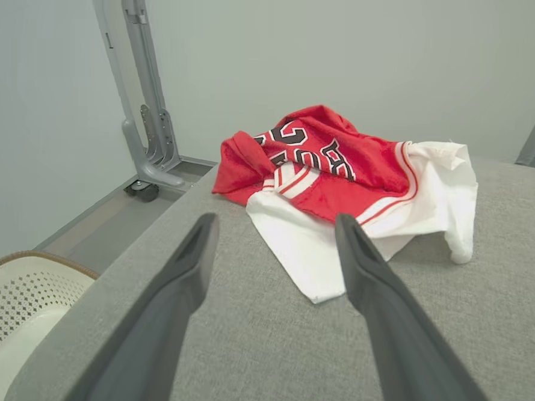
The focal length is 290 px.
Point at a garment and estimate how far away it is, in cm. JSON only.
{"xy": [400, 184], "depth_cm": 29.5}
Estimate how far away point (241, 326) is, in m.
0.214
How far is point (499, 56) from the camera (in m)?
0.566
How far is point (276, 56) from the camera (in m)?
0.734
